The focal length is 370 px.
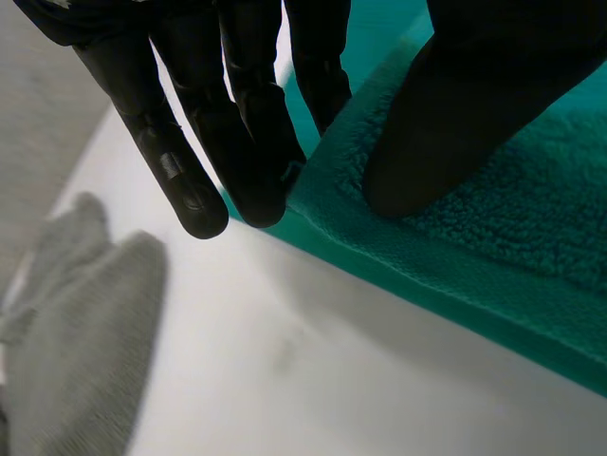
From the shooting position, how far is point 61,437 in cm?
22.9

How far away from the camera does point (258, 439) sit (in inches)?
7.02

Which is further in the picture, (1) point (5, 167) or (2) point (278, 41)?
(1) point (5, 167)

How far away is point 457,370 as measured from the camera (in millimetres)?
136

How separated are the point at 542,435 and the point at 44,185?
0.688 meters

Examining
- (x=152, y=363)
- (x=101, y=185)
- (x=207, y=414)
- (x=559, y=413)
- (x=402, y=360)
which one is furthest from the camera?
(x=101, y=185)

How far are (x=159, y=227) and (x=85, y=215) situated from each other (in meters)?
0.151

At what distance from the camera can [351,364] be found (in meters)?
0.163

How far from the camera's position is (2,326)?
0.341 metres

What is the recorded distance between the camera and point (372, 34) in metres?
0.237

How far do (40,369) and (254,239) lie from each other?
0.636ft

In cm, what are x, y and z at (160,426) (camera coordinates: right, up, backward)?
(-8.8, -11.9, -22.6)

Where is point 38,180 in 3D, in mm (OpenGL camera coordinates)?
(-415, 80, -575)

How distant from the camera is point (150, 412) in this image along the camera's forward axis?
0.775ft

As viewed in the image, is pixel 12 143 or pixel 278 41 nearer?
pixel 278 41

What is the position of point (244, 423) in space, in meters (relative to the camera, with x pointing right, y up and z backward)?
(-0.030, -0.097, -0.187)

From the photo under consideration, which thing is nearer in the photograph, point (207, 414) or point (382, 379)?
point (382, 379)

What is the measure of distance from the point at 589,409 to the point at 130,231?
355mm

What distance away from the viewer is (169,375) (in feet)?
0.780

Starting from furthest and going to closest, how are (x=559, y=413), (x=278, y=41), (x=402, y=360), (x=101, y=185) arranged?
(x=101, y=185), (x=278, y=41), (x=402, y=360), (x=559, y=413)

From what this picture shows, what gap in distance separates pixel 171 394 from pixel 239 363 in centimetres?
6.1

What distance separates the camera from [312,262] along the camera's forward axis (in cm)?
19.8

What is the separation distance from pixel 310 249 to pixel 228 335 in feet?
0.236
